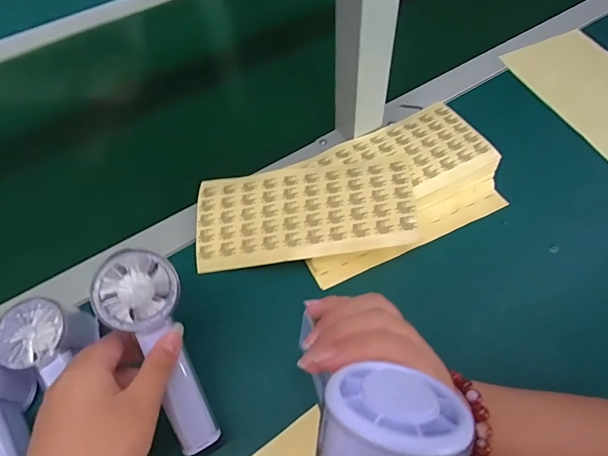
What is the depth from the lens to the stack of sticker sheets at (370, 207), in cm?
43.3
